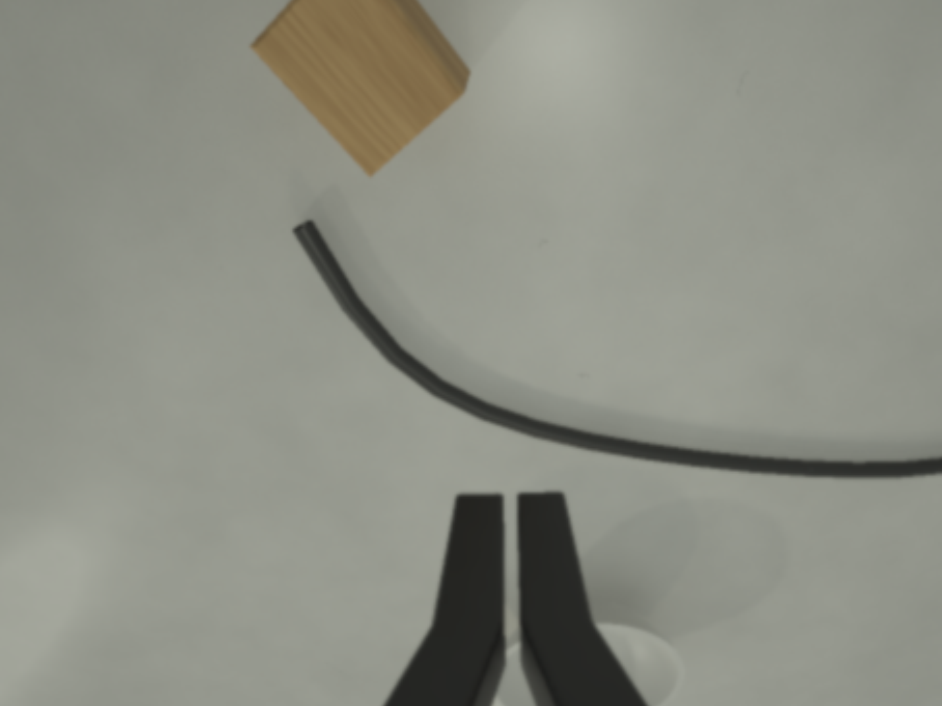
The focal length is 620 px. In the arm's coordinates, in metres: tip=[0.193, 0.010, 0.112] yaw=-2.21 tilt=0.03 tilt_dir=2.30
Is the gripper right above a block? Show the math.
Block: at (364, 67)
Spot straight below the gripper: (508, 297)
Error right in the image ~ -0.031 m
Error up in the image ~ 0.072 m
Image right, in the arm's axes = (cos(yaw), sin(yaw)) = (cos(-2.21), sin(-2.21)) = (-0.597, -0.803)
Image up, in the arm's axes = (-sin(yaw), cos(yaw)) = (0.803, -0.597)
Move = error right * image right + error up * image up = -0.031 * (-0.597, -0.803) + 0.072 * (0.803, -0.597) = (0.076, -0.018) m
Goal = tip + move = (0.193, 0.010) + (0.076, -0.018) = (0.269, -0.008) m
Length of the move = sqrt(0.076**2 + (-0.018)**2) = 0.078 m
Lined up (within 0.02 m)? 0.078 >= 0.02, so no
